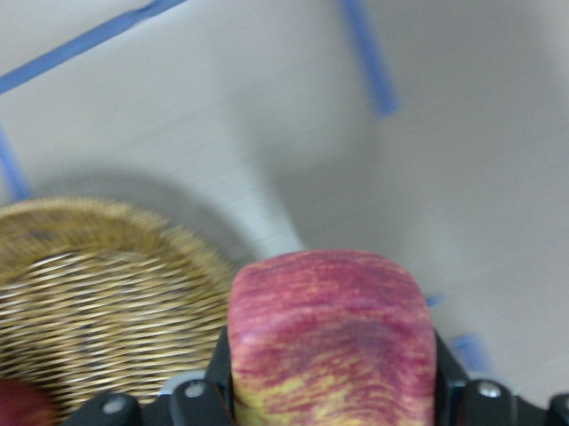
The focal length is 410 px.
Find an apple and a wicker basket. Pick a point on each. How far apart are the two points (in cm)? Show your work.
Apple: pixel (332, 346), depth ≈ 11.6 cm
Wicker basket: pixel (113, 295), depth ≈ 26.0 cm
Difference across the image ≈ 12.4 cm
Depth difference = 26.0 - 11.6 = 14.4 cm
Straight-line distance = √(difference across the image² + depth difference²) = √(12.4² + 14.4²) = 19.0 cm
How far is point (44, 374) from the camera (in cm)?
26.5
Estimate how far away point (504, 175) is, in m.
0.254
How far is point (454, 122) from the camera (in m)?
0.251
